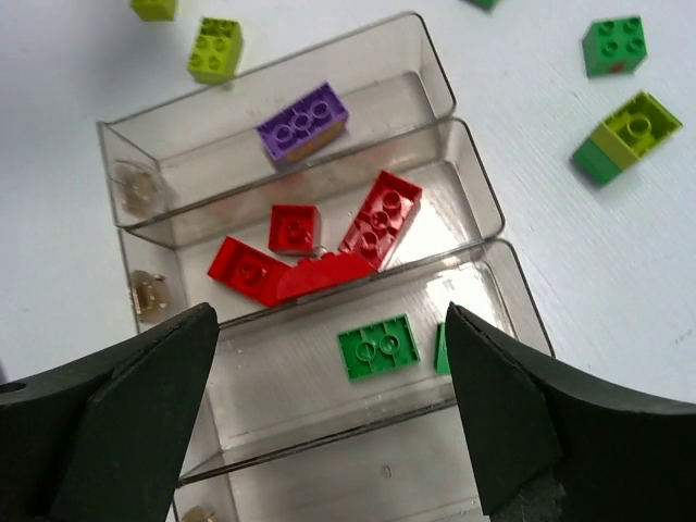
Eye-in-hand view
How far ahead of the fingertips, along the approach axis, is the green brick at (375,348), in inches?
2.0 inches.
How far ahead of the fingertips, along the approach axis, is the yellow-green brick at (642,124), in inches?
5.7 inches.
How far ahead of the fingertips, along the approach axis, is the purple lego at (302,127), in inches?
7.9 inches.
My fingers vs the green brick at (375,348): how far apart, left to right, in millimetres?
Right: 23 millimetres.
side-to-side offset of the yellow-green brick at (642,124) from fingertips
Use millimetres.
Right: 182 millimetres.
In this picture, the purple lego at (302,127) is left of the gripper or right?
Left.
